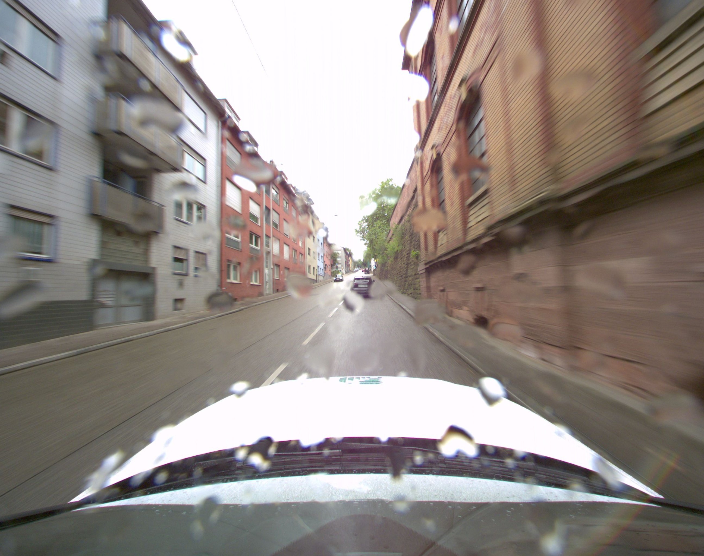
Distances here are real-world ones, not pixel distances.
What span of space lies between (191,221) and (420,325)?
1329 cm

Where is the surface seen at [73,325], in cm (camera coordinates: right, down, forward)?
(-869, 149, 808)

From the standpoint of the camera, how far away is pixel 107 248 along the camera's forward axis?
30.9ft

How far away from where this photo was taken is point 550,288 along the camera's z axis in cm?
402

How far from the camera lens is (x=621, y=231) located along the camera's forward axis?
10.3 ft

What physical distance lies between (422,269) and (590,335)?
8805 mm

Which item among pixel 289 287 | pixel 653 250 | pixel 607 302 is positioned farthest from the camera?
pixel 289 287

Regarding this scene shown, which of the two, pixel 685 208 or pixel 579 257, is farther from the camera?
pixel 579 257

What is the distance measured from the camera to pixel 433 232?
1108cm

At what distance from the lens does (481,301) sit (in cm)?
671

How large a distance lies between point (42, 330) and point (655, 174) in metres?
12.8

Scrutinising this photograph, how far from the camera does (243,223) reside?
19719 mm

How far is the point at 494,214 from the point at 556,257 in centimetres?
235

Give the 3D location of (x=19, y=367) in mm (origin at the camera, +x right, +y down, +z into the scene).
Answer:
(-6936, 1844, 5411)

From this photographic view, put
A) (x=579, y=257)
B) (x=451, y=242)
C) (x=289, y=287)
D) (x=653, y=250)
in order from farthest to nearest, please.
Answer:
(x=289, y=287) > (x=451, y=242) > (x=579, y=257) > (x=653, y=250)

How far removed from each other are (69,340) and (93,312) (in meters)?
1.46

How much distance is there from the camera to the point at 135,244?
425 inches

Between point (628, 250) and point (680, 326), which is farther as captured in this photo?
point (628, 250)

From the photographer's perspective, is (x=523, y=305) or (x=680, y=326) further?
(x=523, y=305)

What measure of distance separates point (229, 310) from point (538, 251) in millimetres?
14359

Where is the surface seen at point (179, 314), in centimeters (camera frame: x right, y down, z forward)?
(-854, 180, 1267)

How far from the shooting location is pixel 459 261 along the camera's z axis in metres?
8.18

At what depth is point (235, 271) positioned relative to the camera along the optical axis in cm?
1869
